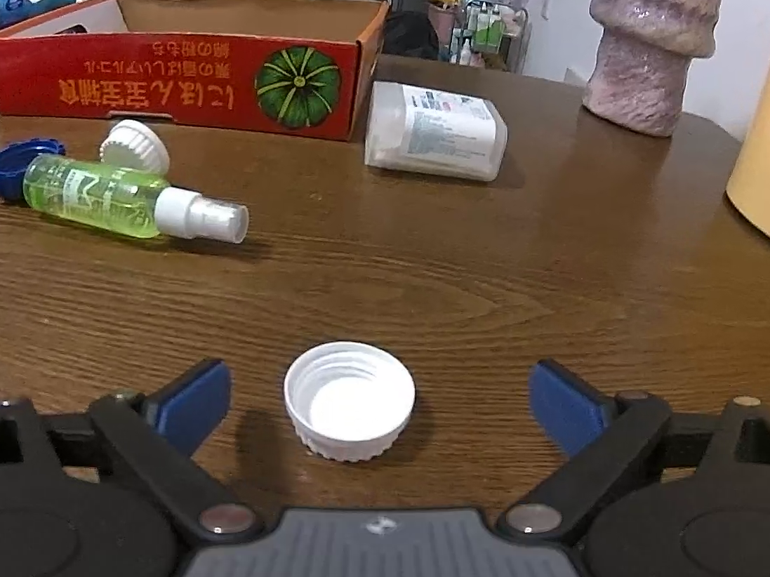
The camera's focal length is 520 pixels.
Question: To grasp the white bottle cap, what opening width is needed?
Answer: approximately 4.0 centimetres

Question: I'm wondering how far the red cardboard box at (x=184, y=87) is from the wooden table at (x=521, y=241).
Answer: approximately 24.8 centimetres

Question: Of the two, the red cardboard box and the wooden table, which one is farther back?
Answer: the red cardboard box

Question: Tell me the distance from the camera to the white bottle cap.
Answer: approximately 15.8 centimetres

